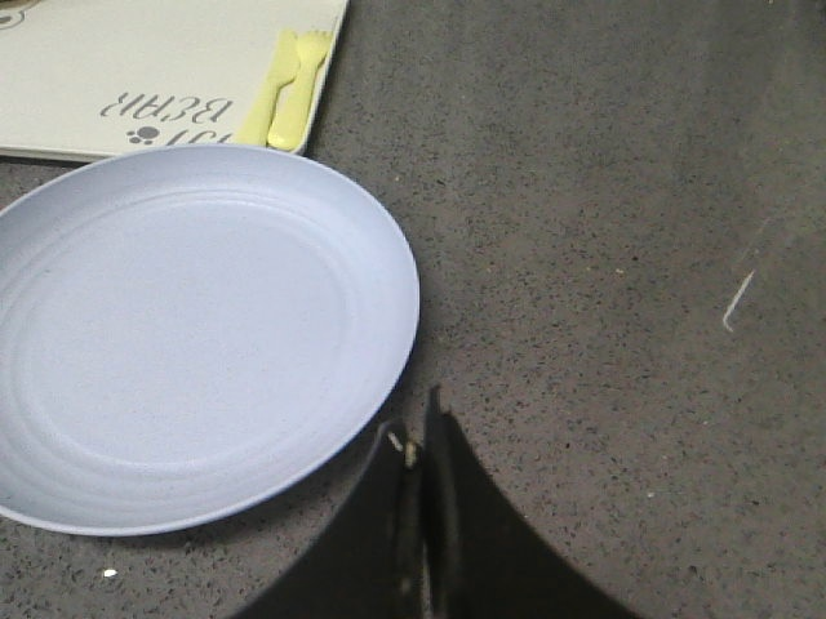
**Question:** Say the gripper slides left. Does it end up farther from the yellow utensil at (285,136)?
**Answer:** No.

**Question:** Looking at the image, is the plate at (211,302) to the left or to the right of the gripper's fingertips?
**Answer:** Left.

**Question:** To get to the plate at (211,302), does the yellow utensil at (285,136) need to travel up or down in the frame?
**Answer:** Down.

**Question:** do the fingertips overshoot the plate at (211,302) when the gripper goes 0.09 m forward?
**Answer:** No.

